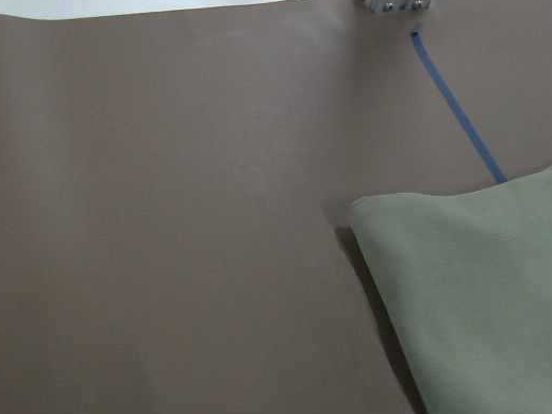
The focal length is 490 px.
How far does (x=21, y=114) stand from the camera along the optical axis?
1.111 ft

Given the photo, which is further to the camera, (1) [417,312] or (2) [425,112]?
(2) [425,112]

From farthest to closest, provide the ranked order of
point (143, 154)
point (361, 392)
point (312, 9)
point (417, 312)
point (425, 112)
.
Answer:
1. point (312, 9)
2. point (425, 112)
3. point (143, 154)
4. point (417, 312)
5. point (361, 392)

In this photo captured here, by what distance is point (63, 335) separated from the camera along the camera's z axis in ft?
0.886

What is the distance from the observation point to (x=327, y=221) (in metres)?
0.339

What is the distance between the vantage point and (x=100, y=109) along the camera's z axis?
0.354 metres

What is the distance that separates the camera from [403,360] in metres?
0.298

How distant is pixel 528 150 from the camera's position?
1.353 feet

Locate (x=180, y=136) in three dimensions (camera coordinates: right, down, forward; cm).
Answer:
(-6.8, -5.0, 35.4)

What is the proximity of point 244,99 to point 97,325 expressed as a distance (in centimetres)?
19.8

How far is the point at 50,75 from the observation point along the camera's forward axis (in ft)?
1.184

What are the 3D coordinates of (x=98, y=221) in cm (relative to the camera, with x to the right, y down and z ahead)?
(-11.1, 0.9, 30.8)

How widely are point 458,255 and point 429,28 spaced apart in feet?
0.792

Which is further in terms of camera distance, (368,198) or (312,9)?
(312,9)

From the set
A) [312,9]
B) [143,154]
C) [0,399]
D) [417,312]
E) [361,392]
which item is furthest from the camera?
[312,9]

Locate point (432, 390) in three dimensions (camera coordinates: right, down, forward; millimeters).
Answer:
(92, 108, 288)

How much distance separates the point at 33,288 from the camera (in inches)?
11.02

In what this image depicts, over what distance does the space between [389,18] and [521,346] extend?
1.019ft

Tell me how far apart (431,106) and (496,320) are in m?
0.186

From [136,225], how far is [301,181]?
0.117 meters

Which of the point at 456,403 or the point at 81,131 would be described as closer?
the point at 456,403

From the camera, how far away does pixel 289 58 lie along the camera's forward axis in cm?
41.6

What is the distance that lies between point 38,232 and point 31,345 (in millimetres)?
69
